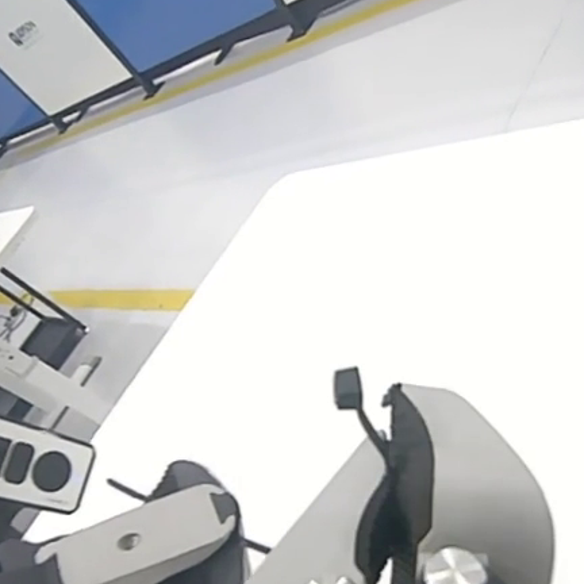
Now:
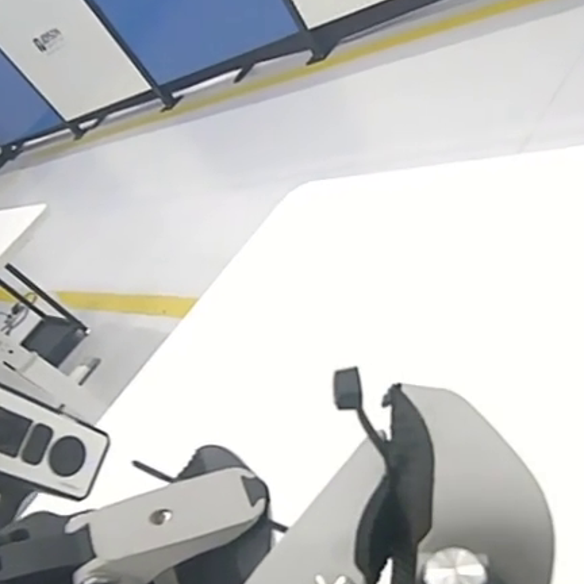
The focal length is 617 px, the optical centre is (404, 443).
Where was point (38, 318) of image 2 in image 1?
[36, 319]
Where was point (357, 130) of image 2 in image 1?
[343, 107]
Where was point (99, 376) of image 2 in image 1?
[101, 375]
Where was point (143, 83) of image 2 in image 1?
[123, 71]
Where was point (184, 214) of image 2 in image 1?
[174, 204]
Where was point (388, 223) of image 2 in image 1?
[376, 210]
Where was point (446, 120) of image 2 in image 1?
[433, 91]
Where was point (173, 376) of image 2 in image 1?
[172, 377]
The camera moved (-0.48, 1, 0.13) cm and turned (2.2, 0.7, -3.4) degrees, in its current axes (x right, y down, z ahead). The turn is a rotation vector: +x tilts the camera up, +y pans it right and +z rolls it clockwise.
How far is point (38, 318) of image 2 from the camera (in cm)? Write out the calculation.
Same point in image 1: (36, 319)
Lens distortion: too large to triangulate
Depth ≈ 227.5 cm
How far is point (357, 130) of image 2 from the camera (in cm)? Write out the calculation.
Same point in image 1: (343, 107)
Lens distortion: small
Corrected for the turn = (343, 107) rotated by (-2.2, -0.7, 3.4) degrees = (356, 134)
Parallax in y = 134 - 130 = 4 px, too small to triangulate
Depth ≈ 223.8 cm
